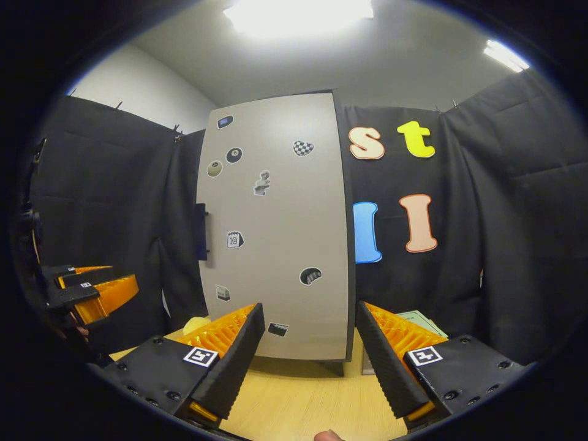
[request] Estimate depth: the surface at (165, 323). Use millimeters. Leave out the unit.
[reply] 820
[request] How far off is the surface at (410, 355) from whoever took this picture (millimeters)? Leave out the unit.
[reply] 58
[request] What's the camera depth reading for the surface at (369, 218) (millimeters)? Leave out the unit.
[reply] 850
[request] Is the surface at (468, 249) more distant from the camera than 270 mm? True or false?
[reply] True
